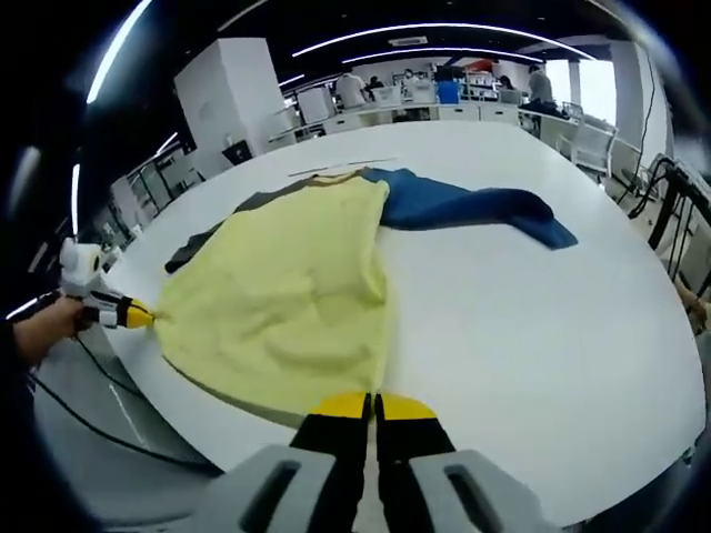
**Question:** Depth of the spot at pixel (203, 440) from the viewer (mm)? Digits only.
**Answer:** 125

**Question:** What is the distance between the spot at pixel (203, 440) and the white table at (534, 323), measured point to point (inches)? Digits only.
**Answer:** 11.1

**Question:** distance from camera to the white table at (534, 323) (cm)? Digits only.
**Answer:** 14.4

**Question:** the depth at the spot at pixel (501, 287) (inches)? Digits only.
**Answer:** 6.9

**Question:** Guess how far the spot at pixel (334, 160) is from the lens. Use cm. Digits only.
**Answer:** 55.9

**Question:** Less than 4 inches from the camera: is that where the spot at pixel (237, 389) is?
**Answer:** no

